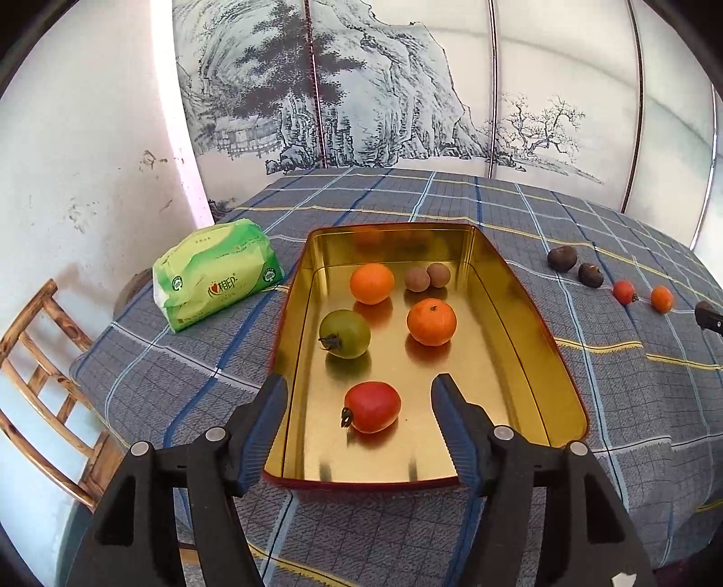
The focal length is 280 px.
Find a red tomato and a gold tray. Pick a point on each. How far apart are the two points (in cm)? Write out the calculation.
Red tomato: at (372, 407), depth ≈ 15.3 cm
Gold tray: at (511, 289), depth ≈ 20.4 cm
Gap across the image ≈ 13.7 cm
Depth gap = 20.4 - 15.3 = 5.1 cm
Total distance = √(gap across the image² + depth gap²) = √(13.7² + 5.1²) = 14.6 cm
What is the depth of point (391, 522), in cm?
12.1
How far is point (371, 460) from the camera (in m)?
0.152
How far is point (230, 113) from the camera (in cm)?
65.4
